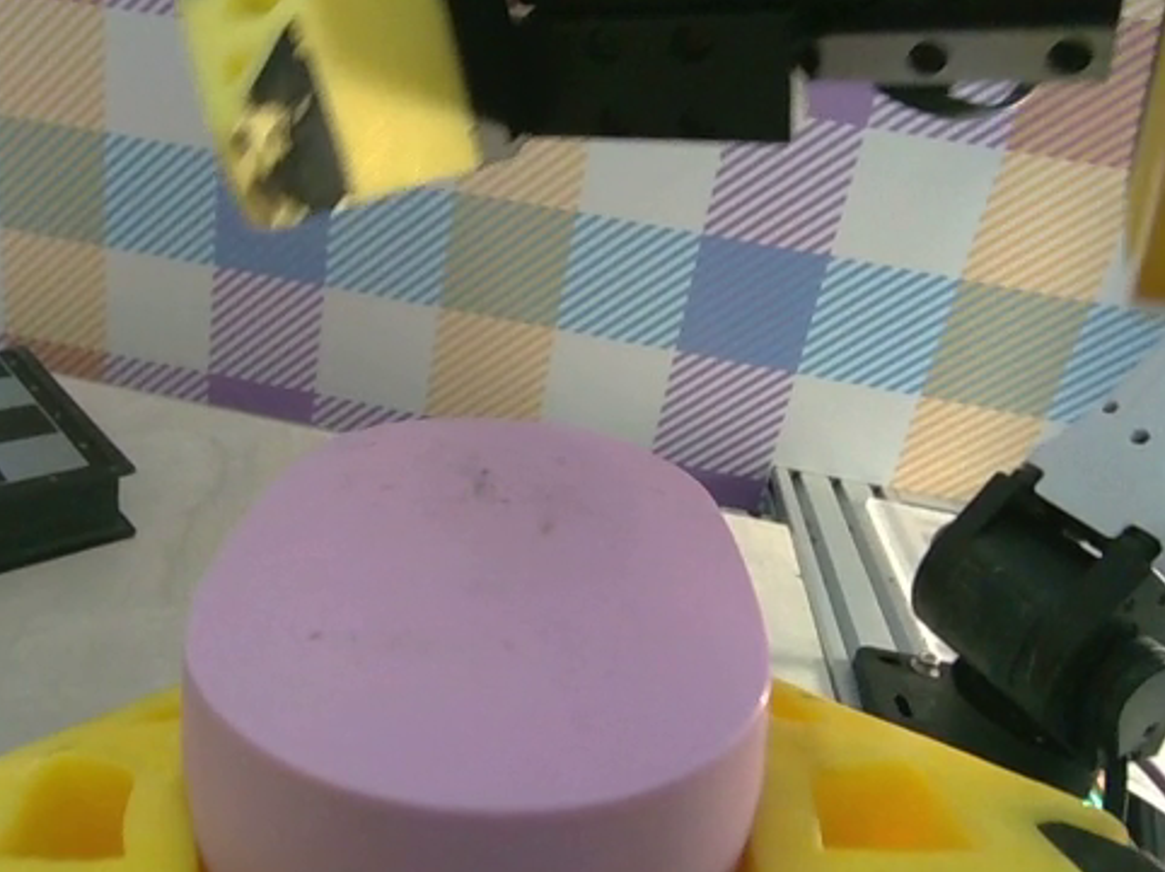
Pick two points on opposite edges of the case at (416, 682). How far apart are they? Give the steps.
Actual size ≈ 3.5 cm
Endpoints: (184, 682), (767, 682)
Size in pixels = 767 - 184 = 583 px
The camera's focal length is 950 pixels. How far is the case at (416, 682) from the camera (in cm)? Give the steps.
Distance from the camera = focal length * actual size / size in pixels = 950 * 3.5 / 583 = 5.7 cm
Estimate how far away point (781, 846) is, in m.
0.057
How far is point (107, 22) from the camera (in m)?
0.668
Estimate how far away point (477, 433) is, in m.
0.085
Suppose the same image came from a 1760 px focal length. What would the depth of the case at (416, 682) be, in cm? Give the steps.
Distance from the camera = focal length * actual size / size in pixels = 1760 * 3.5 / 583 = 10.6 cm
